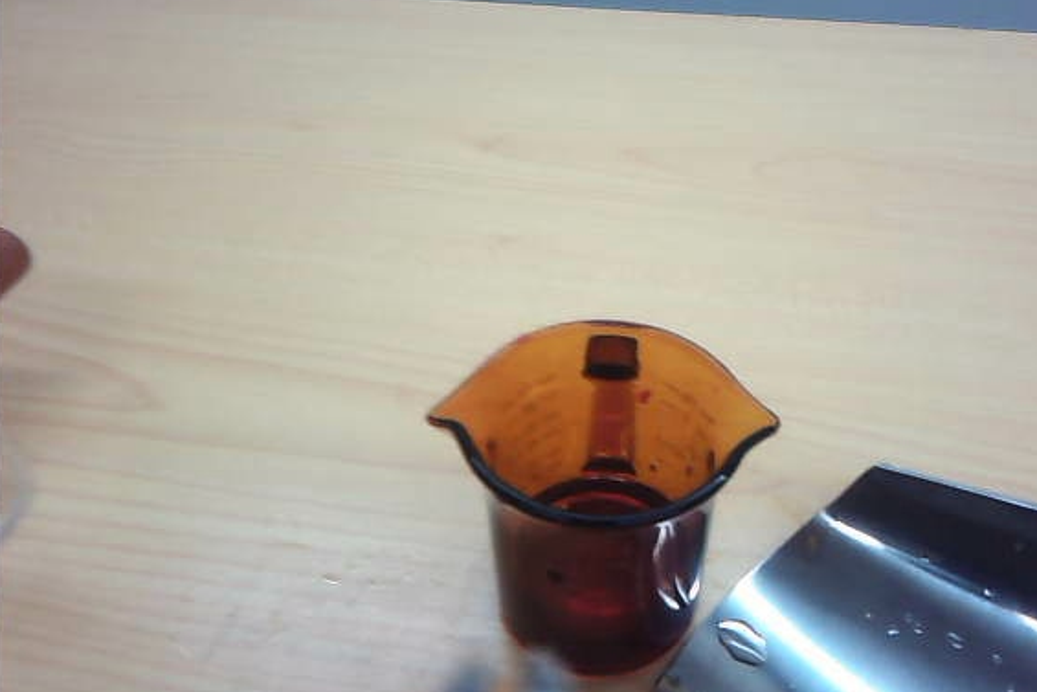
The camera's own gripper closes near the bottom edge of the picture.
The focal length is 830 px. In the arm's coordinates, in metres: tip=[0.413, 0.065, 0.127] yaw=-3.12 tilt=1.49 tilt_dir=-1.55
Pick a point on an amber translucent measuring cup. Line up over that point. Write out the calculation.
Amber translucent measuring cup: at (602, 430)
Where the gripper would land: below the picture
Error right in the picture ~ 0.011 m
Error up in the picture ~ 0.101 m
Picture right, in the arm's axes = (cos(yaw), sin(yaw)) = (cos(-3.12), sin(-3.12)) = (-1.000, -0.022)
Picture up, in the arm's axes = (-sin(yaw), cos(yaw)) = (0.022, -1.000)
Move = error right * picture right + error up * picture up = 0.011 * (-1.000, -0.022) + 0.101 * (0.022, -1.000) = (-0.009, -0.101) m
New position = tip + move = (0.413, 0.065) + (-0.009, -0.101) = (0.404, -0.036) m
Distance to move = sqrt((-0.009)**2 + (-0.101)**2) = 0.101 m
Lined up already (within 0.02 m)? 0.101 >= 0.02, so no
